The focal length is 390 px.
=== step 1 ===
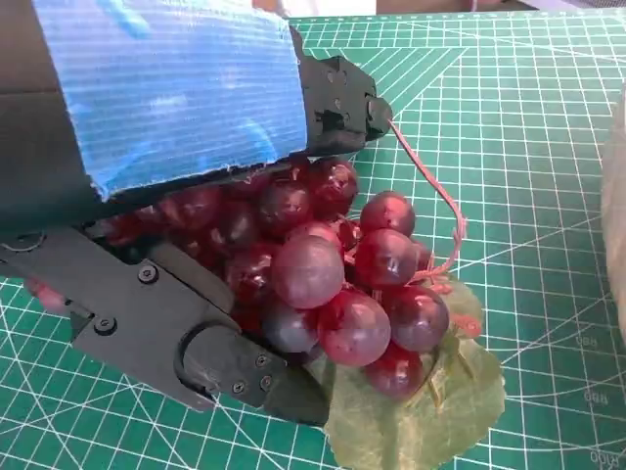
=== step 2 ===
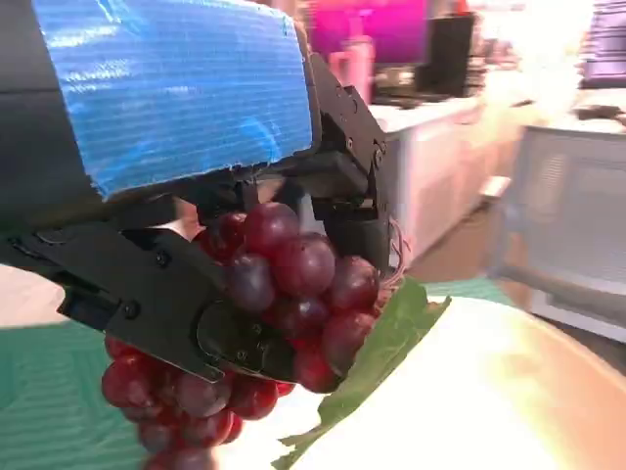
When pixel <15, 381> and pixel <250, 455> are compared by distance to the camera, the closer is pixel <250, 455>.
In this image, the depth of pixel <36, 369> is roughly 326 millimeters.
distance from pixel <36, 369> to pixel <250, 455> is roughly 214 millimeters
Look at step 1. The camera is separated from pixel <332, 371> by 114 millimeters.
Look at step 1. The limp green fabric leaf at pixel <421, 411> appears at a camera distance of 106 millimeters.
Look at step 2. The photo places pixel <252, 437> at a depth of 257 millimeters.
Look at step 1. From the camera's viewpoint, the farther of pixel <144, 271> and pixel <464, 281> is pixel <464, 281>.
